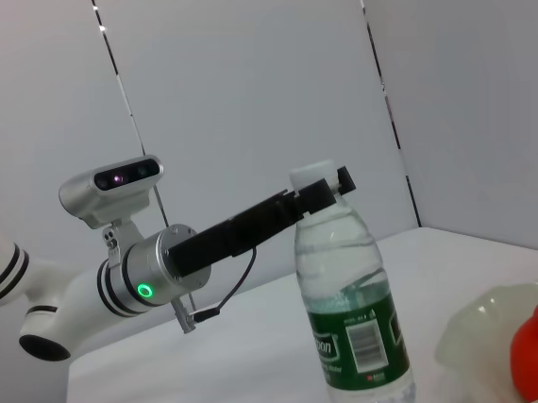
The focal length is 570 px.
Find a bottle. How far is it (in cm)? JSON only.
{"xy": [354, 329], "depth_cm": 38.6}
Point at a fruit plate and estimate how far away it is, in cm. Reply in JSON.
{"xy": [481, 339], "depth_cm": 47.4}
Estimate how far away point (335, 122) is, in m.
0.92
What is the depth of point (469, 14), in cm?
69.5
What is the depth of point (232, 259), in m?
0.90
